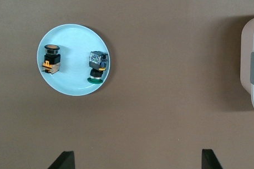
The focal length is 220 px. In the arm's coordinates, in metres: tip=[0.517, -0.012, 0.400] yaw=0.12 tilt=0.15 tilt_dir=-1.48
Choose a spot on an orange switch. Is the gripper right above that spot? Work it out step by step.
Orange switch: pixel (51, 58)
Going straight down, the gripper lands at: (149, 59)
Gap right in the image ≈ -0.238 m
Gap up in the image ≈ 0.014 m
Image right, in the arm's axes = (cos(yaw), sin(yaw)) = (cos(0.12), sin(0.12)) = (0.993, 0.120)
Image up, in the arm's axes = (-sin(yaw), cos(yaw)) = (-0.120, 0.993)
Move = gap right * image right + gap up * image up = -0.238 * (0.993, 0.120) + 0.014 * (-0.120, 0.993) = (-0.238, -0.015) m
Goal = tip + move = (0.517, -0.012) + (-0.238, -0.015) = (0.279, -0.027) m
Distance to move = sqrt((-0.238)^2 + (-0.015)^2) = 0.238 m
Lined up (within 0.02 m)? 0.238 >= 0.02, so no
